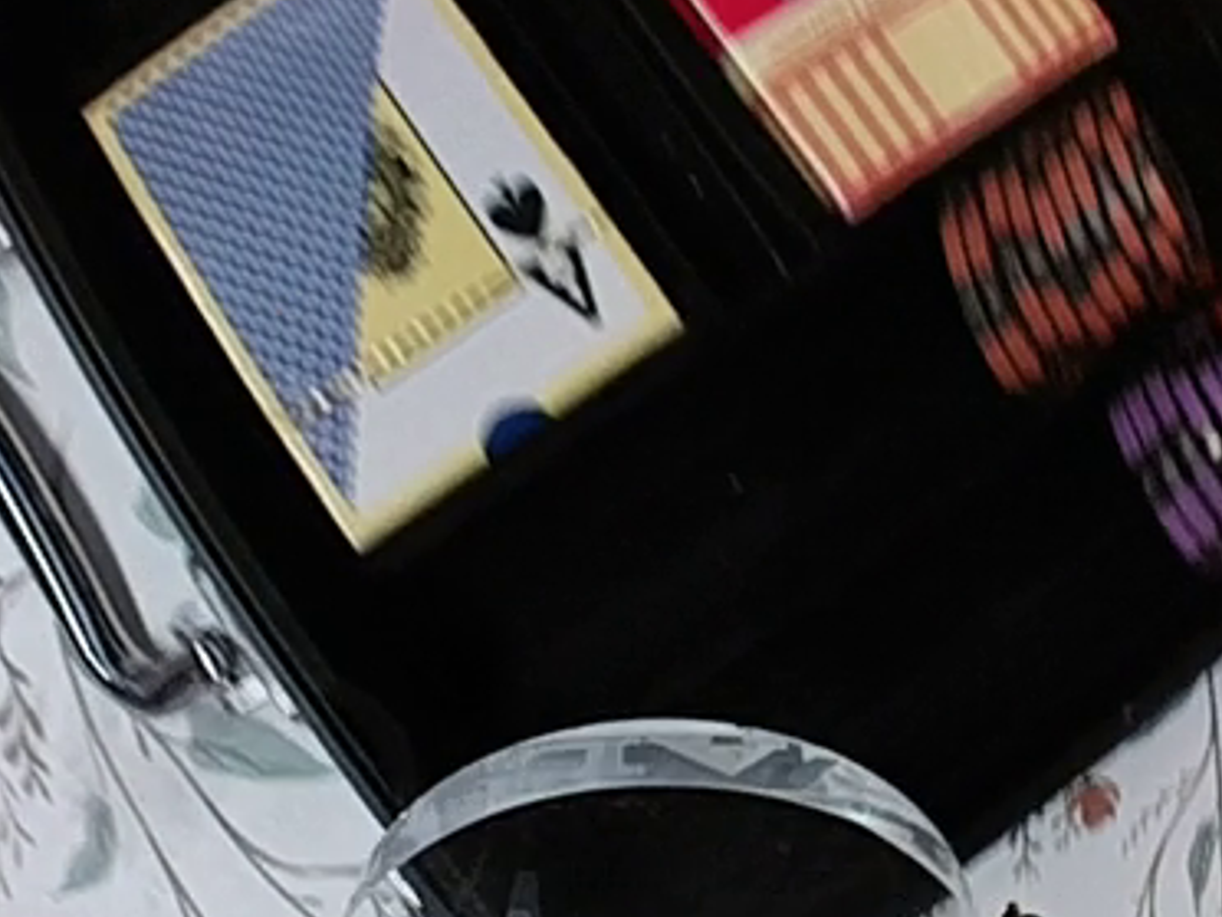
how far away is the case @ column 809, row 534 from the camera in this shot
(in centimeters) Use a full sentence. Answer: The distance from the camera to the case @ column 809, row 534 is 18.5 centimeters.
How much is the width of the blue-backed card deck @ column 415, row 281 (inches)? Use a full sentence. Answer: The blue-backed card deck @ column 415, row 281 is roughly 2.5 inches across.
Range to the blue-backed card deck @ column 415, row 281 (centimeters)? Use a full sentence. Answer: The distance between the lens and the blue-backed card deck @ column 415, row 281 is 17.6 centimeters.
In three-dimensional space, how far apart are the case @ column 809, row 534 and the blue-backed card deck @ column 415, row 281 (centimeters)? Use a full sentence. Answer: The case @ column 809, row 534 and the blue-backed card deck @ column 415, row 281 sit about 7.7 centimeters from each other.
